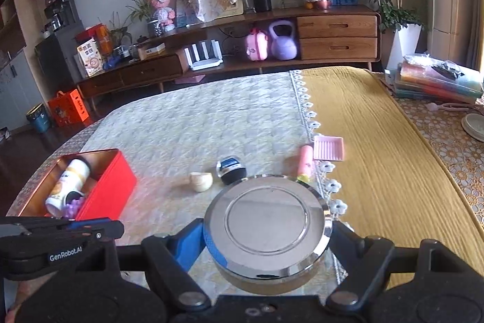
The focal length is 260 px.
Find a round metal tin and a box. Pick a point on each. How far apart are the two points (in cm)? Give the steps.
Round metal tin: pixel (267, 225), depth ≈ 11.2 cm
Box: pixel (67, 107), depth ≈ 181.4 cm
Offset across the image ≈ 195.3 cm
Depth offset = 181.4 - 11.2 = 170.2 cm
Straight-line distance = √(offset across the image² + depth offset²) = √(195.3² + 170.2²) = 259.1 cm
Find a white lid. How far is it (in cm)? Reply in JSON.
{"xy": [475, 125], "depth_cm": 35.8}
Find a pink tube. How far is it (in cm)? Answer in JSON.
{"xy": [306, 153], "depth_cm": 34.4}
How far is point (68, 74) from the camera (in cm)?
174.0
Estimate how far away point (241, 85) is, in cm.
58.7
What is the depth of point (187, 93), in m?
0.605
